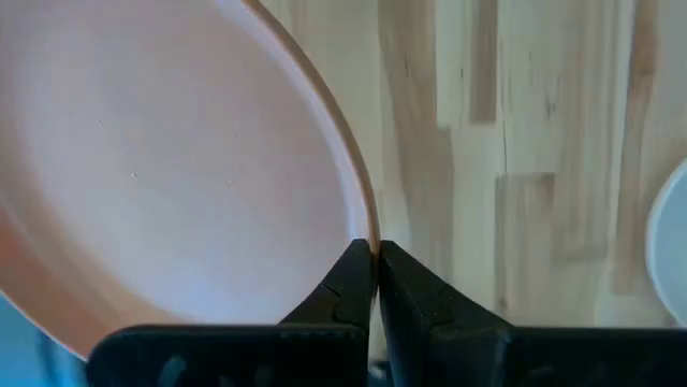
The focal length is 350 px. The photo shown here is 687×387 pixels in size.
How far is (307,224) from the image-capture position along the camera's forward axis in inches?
5.05

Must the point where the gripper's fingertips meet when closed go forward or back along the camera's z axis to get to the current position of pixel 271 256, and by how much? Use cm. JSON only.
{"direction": "forward", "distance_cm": 2.9}

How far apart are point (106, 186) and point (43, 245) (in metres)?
0.051

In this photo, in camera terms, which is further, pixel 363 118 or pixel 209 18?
pixel 363 118

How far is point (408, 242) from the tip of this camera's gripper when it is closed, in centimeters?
19.4

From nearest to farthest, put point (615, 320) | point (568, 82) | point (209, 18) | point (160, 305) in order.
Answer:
point (209, 18)
point (160, 305)
point (568, 82)
point (615, 320)

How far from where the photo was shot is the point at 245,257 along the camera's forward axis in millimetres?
144

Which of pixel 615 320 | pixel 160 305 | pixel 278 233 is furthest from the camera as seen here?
pixel 615 320

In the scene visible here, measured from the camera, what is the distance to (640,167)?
0.253 metres

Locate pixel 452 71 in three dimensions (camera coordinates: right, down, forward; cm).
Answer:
(8.2, -9.6, 26.7)

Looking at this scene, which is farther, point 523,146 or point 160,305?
point 523,146

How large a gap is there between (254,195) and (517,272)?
0.240 meters

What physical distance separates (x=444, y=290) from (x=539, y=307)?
0.266m

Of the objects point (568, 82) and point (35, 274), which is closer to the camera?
point (35, 274)

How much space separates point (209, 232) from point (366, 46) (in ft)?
0.659

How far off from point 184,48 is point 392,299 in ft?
0.352

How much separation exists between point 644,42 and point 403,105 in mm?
170

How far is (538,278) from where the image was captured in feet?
0.924

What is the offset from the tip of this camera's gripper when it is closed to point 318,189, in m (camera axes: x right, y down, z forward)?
(-0.020, -0.021, 0.013)

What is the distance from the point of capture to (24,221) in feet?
0.537

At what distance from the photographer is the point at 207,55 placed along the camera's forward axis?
0.118 m

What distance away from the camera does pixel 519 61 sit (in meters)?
0.257

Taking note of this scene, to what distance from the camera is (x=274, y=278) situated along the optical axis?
141 mm

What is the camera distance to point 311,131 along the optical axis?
116mm

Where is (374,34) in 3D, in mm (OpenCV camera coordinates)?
(22, -128, 274)

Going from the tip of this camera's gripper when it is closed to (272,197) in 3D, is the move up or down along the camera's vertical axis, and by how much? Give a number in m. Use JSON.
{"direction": "up", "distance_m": 0.019}

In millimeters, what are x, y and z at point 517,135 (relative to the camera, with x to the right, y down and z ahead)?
(132, -47, 266)
